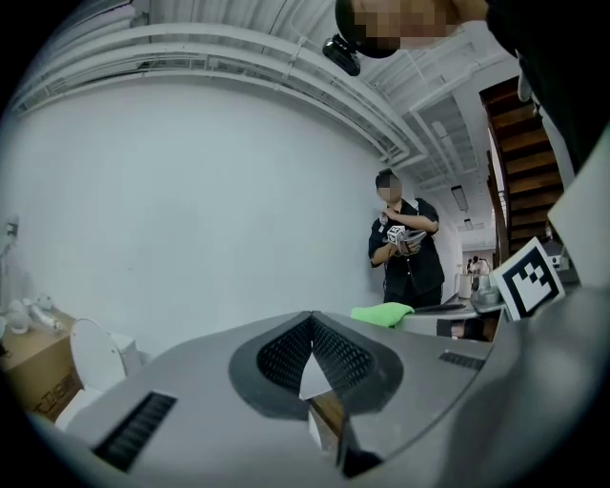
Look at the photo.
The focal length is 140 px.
Please determine how far apart the point at (x=287, y=195) and the point at (x=347, y=299) are.
A) 186.5 cm
B) 88.4 cm
=> B)
Camera-to-point at (x=251, y=183) range?
A) 82.6 cm
B) 53.7 cm
C) 34.9 cm
=> A)
Depth of the point at (x=287, y=195) from the viewer?
A) 195.8 cm
B) 92.9 cm
=> B)
Determine the distance from the point at (x=356, y=159) to the point at (x=317, y=131).
A) 101.6 cm
B) 35.6 cm
C) 71.6 cm
D) 50.5 cm
=> D)
what is distance of the point at (x=429, y=298) to the camera
A) 70.2 cm
B) 41.0 cm
=> A)
Compare the depth of the point at (x=317, y=131) and the point at (x=356, y=159). Which is farther?
A) the point at (x=356, y=159)
B) the point at (x=317, y=131)
=> A)
i need the depth for the point at (x=347, y=299)
A) 51.5 cm
B) 104.6 cm
=> B)
Distance, the point at (x=292, y=243) to the point at (x=251, y=183)?
A) 67.9 cm
B) 46.1 cm
=> B)
